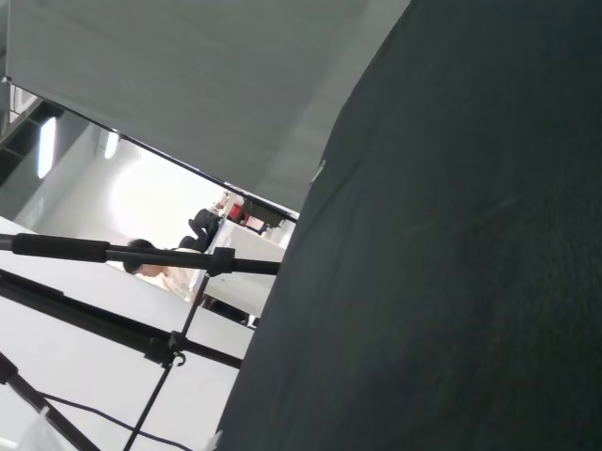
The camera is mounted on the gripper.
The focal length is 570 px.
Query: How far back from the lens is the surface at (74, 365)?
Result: That's 2.05 m.
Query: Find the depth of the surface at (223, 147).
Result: Around 2.05 m.
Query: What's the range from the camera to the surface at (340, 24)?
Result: The surface at (340, 24) sits about 1.68 m away.
